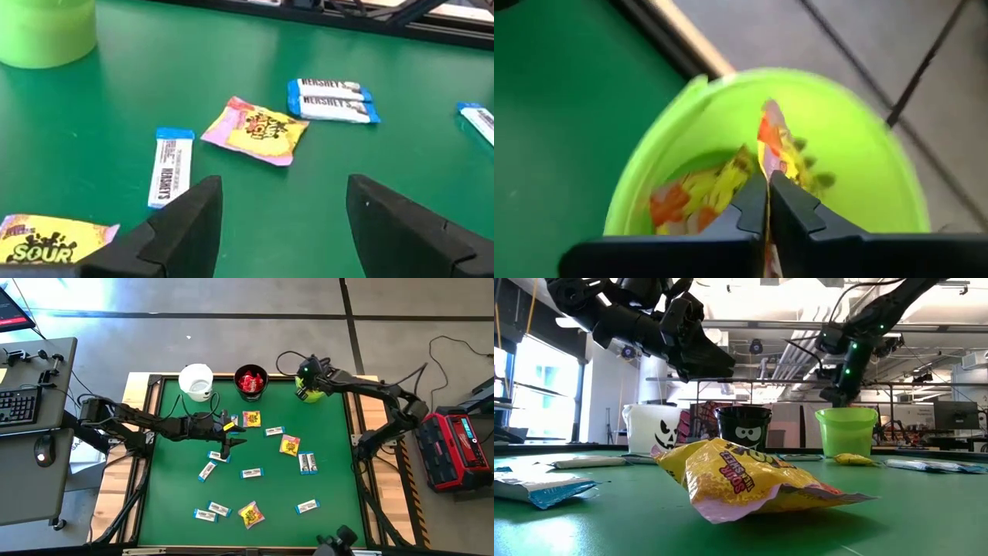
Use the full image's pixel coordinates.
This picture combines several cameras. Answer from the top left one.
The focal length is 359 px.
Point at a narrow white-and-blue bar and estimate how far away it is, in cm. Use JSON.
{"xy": [167, 170], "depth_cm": 28.7}
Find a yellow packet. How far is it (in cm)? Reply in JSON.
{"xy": [51, 242], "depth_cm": 22.8}
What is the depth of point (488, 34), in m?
0.54
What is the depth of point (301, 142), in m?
0.34
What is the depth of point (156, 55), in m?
0.43
